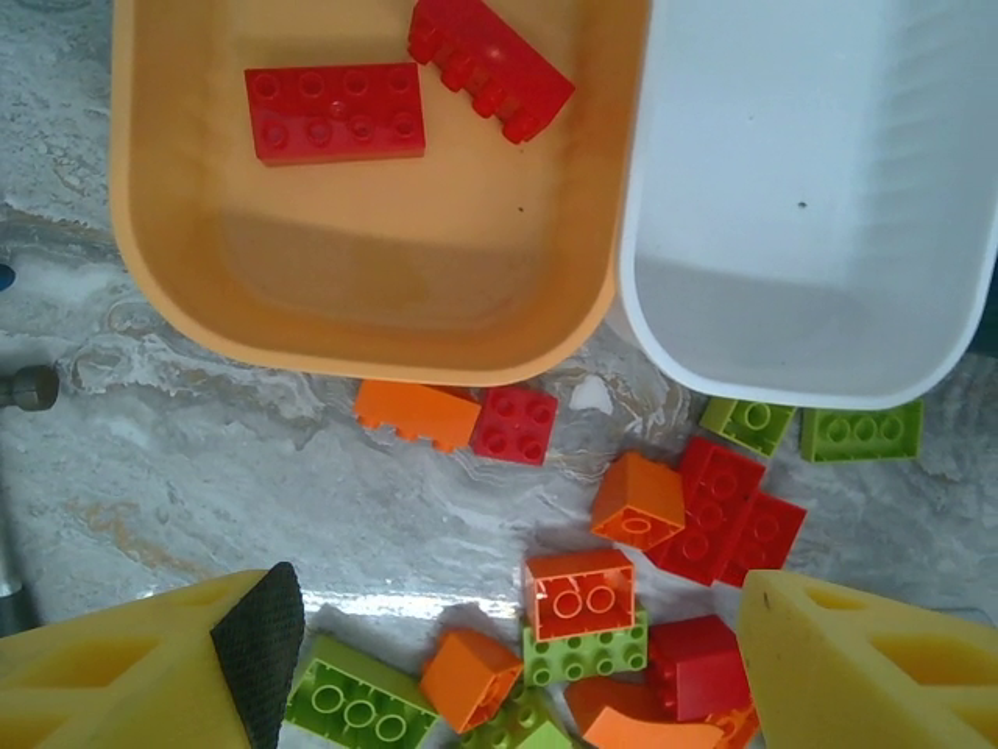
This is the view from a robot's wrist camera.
Which half of the picture would contain the part of the white tray located at x=811, y=234, left or right, after a flip that keeps the left and right edges where they are?
Answer:
right
If the two vertical halves of the frame changed places, would the part of the white tray located at x=811, y=234 be found to the left of the centre line?
Answer:
yes
